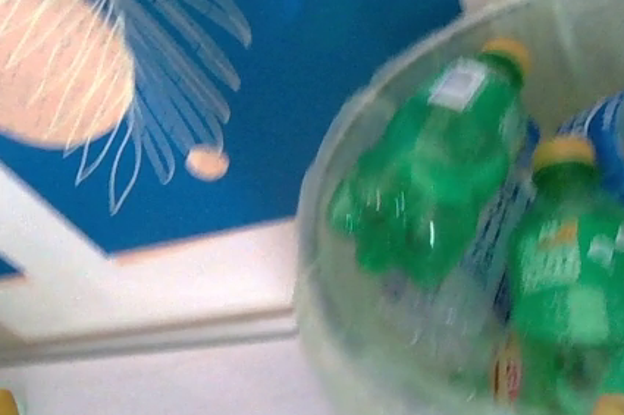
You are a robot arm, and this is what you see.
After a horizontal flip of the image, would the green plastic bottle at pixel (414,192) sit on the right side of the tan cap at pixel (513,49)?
Yes

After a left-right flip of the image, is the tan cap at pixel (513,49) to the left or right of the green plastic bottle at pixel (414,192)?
Left

